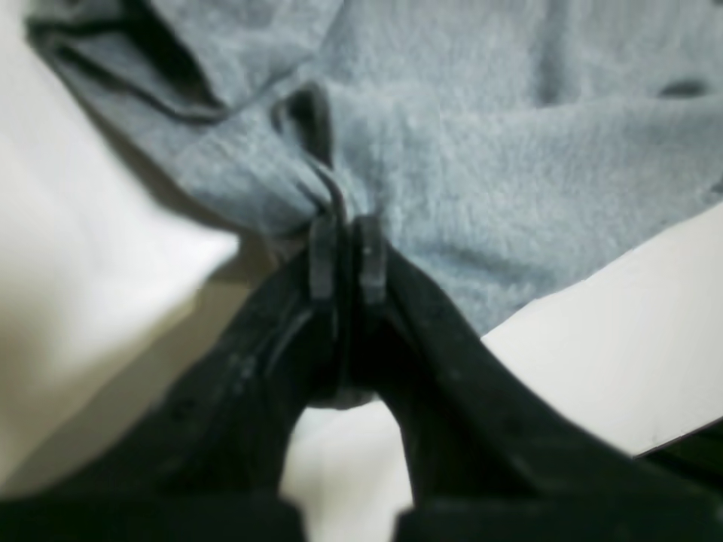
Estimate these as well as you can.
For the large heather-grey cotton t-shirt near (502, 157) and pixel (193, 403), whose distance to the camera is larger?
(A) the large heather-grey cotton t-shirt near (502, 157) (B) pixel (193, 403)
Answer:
A
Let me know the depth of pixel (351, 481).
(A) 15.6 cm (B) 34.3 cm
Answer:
A
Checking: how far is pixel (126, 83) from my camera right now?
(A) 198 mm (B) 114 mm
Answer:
B
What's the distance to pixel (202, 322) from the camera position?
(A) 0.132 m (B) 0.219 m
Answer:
A
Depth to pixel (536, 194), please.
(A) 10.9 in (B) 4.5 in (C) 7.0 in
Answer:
C
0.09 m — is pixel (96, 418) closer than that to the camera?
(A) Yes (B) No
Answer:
B
